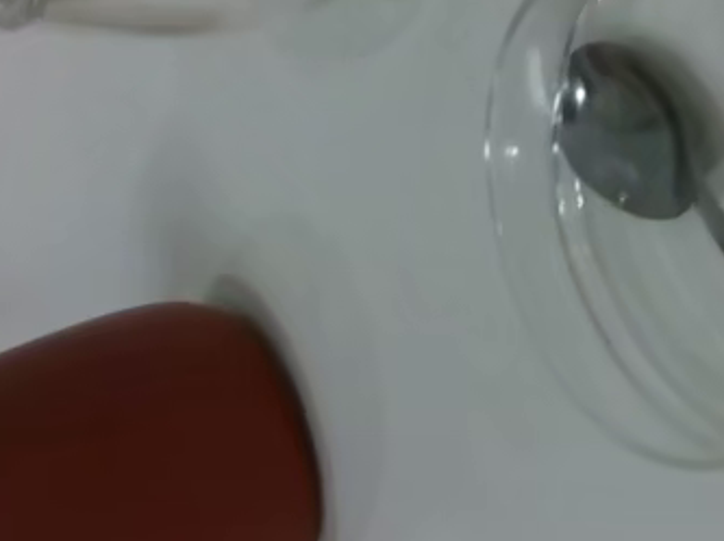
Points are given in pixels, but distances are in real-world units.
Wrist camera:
1. How far do you reckon the point at column 107, row 168 is from the point at column 144, row 453?
About 15.3 cm
2. What is the distance between the camera and the point at column 144, row 453?
About 33.8 cm
3. Does the camera see the point at column 518, row 500 at a greater distance than the point at column 107, row 168? (yes/no)
No
4. How far does the point at column 585, row 361 lie from the point of view of this shot?
About 23.4 cm
5. What distance separates the point at column 694, row 529 from the camera?
About 21.8 cm
